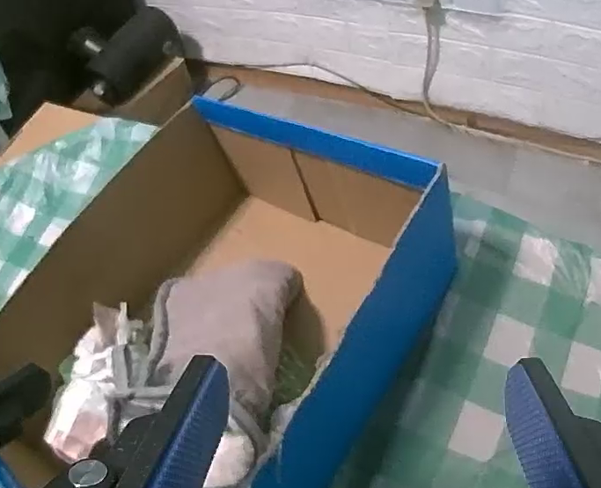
Roughly how far is the spot at (42, 223) from the spot at (8, 232) in the actual scene?
(A) 23 mm (B) 16 mm (C) 46 mm (D) 32 mm
-> C
Identify the one closer to the camera: the spot at (61, 244) or the spot at (8, 232).
(A) the spot at (61, 244) (B) the spot at (8, 232)
-> A
Find the distance between the spot at (480, 278) and the camera.
(A) 375 mm (B) 204 mm
-> A
